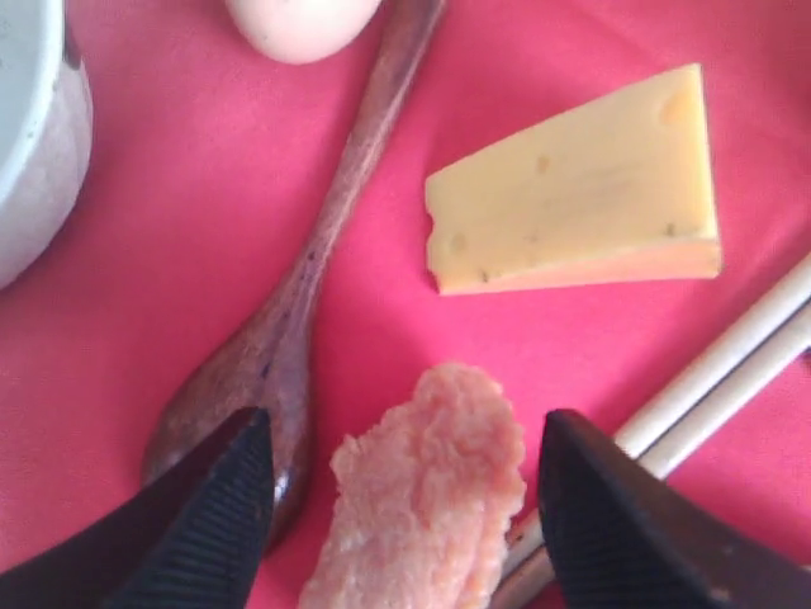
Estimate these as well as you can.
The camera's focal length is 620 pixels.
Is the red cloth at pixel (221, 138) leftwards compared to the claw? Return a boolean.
True

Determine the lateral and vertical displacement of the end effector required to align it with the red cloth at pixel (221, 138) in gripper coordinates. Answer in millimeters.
51 millimeters left; 49 millimeters up.

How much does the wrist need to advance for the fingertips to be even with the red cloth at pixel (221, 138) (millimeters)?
Approx. 77 millimeters.

